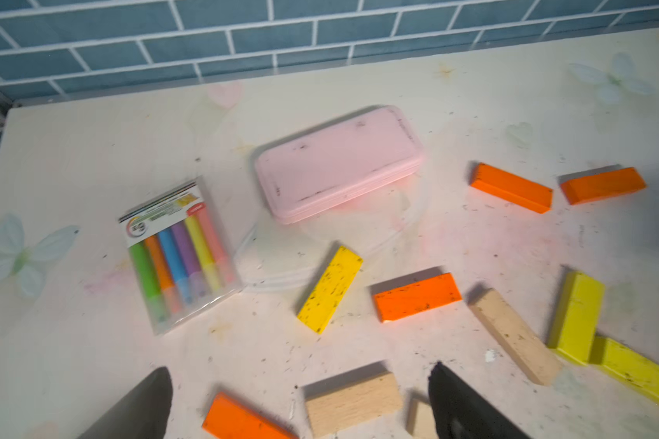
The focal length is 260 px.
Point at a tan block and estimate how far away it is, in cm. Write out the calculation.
Position in the image: (352, 402)
Edge pixels: (309, 419), (397, 389)
Span in pixels = √((397 - 309)² + (419 - 389)²) = 93 px
Real span ≈ 8.7 cm
Distance from the camera = focal length × real span / span in pixels = 260 × 8.7 / 93 = 24.3 cm
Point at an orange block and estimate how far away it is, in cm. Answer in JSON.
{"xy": [242, 421], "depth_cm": 24.1}
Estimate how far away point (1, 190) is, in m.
0.341
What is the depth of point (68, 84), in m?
0.399
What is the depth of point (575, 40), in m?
0.426
